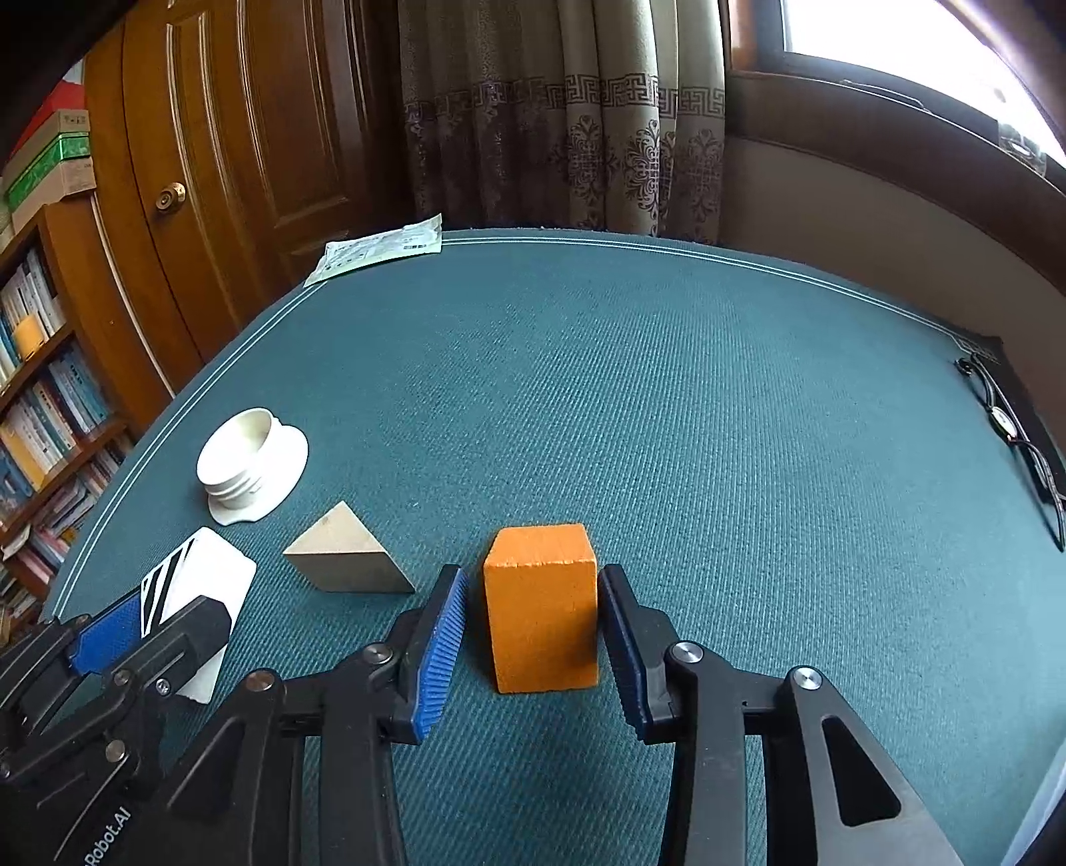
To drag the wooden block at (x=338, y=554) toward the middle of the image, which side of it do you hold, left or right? right
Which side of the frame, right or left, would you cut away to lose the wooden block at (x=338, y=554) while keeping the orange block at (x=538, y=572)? left
